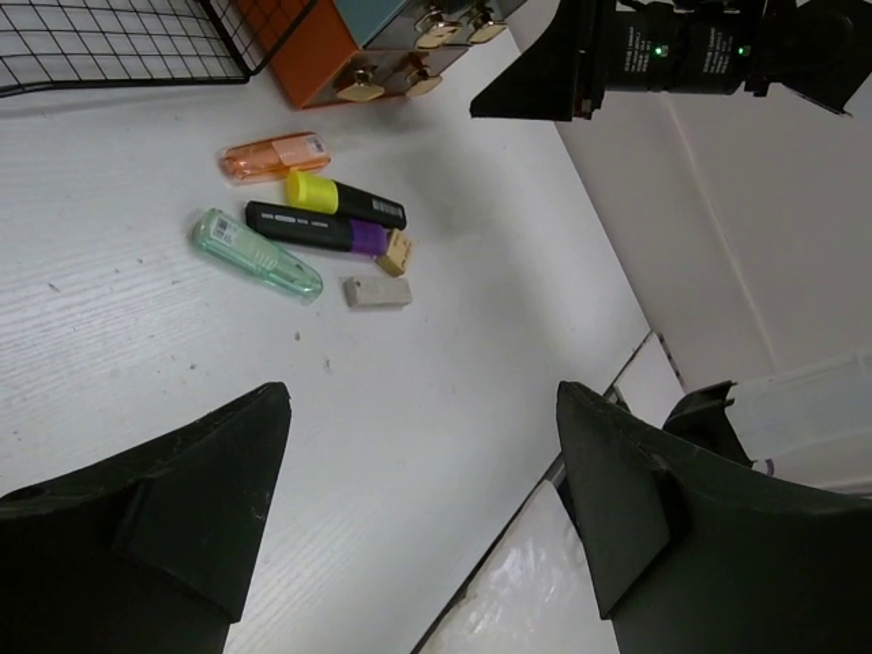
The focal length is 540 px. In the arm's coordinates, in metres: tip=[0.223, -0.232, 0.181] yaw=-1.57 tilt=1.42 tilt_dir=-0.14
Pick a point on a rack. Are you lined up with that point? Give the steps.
Rack: at (59, 44)
Where the gripper would land if lowered vertically: (177, 486)
Gap right in the image: about -0.114 m
Gap up in the image: about 0.217 m
Image right, in the arm's axes = (cos(yaw), sin(yaw)) = (cos(-1.57), sin(-1.57)) = (0.001, -1.000)
Image up, in the arm's axes = (-sin(yaw), cos(yaw)) = (1.000, 0.001)
Move = gap right * image right + gap up * image up = -0.114 * (0.001, -1.000) + 0.217 * (1.000, 0.001) = (0.217, 0.114) m
New position = tip + move = (0.223, -0.232) + (0.217, 0.114) = (0.440, -0.118) m
Distance to move = sqrt(0.217^2 + 0.114^2) = 0.245 m
Lined up (within 0.02 m)? 0.245 >= 0.02, so no
